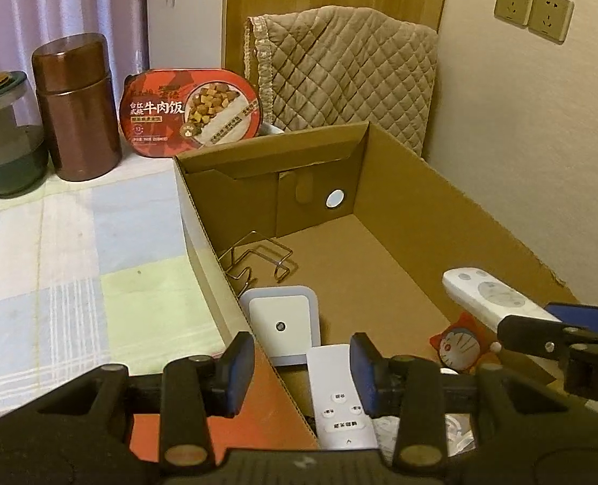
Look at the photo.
How far from the camera would you say the red ready-meal tub located at (191, 109) is?
1. 0.849m
2. 0.331m
3. 0.530m
=> 3.
Of the brown metal canister located at (76, 109) and the checked cloth tabletop located at (19, 278), which is a longer way from the camera?
1. the brown metal canister
2. the checked cloth tabletop
=> 1.
Report the depth value at the point at (487, 103).
1. 0.749m
2. 1.286m
=> 1.
